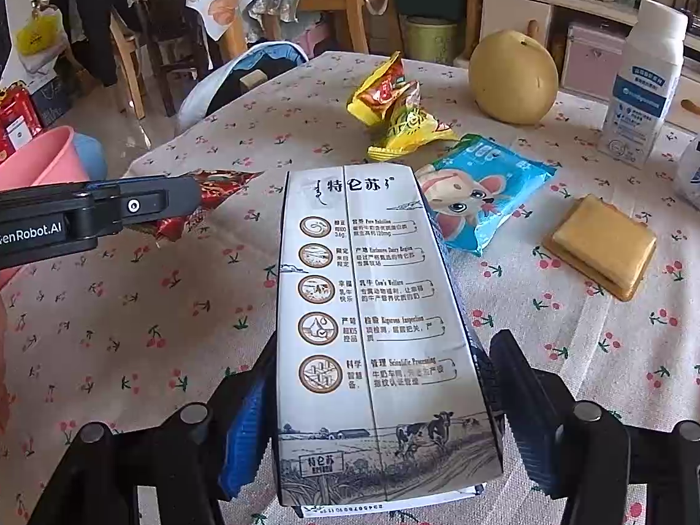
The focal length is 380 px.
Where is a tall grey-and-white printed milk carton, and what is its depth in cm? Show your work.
Position in the image: (376, 328)
Endpoints: (278, 346), (466, 328)
Span in pixels = sqrt((466 - 278)^2 + (346 - 328)^2) = 189 px
Actual span ≈ 5.3 cm
Depth = focal length * actual span / span in pixels = 380 * 5.3 / 189 = 10.7 cm
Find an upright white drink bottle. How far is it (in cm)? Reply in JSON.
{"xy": [644, 83], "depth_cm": 21.5}
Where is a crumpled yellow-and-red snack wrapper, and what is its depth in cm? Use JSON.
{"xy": [394, 113], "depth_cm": 25.5}
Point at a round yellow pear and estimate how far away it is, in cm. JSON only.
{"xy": [512, 76], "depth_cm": 26.6}
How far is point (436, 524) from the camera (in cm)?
11.2
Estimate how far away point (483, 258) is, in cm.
20.1
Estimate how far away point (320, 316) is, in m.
0.10
